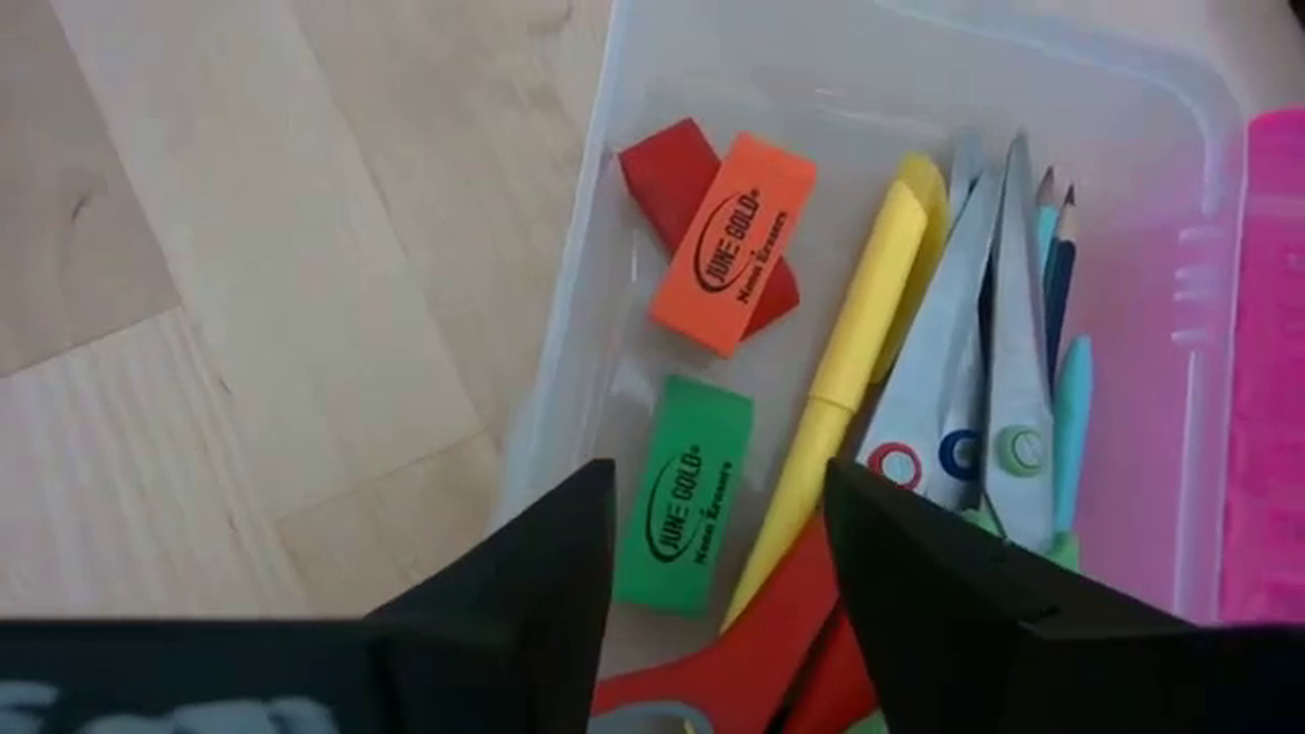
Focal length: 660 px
Which sideways nudge to the yellow pen at 871,298 is the risky one with the small green rectangular eraser at 673,539 nearby, right or left from the camera's view? left
Which way, left or right in the camera view, would the red eraser at 667,164 need to slide to close the horizontal gap with the yellow pen at 871,298? right
